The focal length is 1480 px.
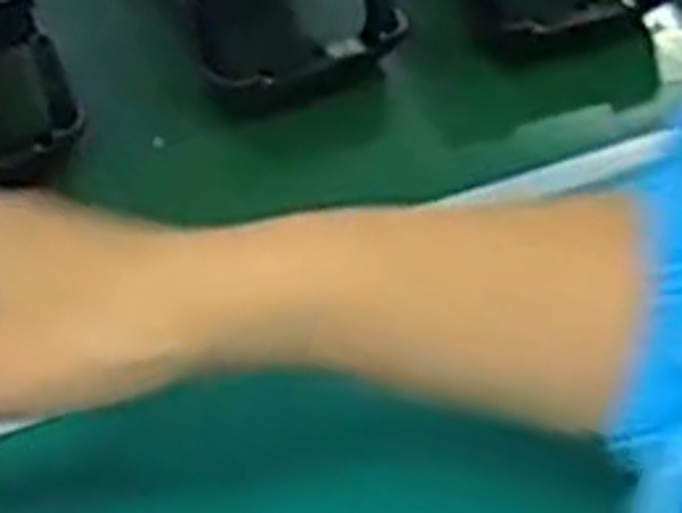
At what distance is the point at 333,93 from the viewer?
1.941 ft

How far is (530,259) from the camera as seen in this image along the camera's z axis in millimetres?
357

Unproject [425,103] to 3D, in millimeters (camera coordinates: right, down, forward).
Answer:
(33, -59, 583)

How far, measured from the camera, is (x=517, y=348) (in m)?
0.362

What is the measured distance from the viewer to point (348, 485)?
45.7 cm

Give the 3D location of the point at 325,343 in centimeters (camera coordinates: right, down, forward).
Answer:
(-0.4, 2.2, 37.2)

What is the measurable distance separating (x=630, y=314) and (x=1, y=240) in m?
0.162

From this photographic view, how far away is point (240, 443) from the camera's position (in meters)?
0.458

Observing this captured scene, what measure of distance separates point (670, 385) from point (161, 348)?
0.409ft

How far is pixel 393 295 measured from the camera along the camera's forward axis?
0.362m

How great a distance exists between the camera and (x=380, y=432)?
45.7cm

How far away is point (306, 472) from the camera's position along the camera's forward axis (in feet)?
1.500

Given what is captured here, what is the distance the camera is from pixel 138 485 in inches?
17.87

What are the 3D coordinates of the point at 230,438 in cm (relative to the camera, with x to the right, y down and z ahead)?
(-3.5, 5.7, 45.8)
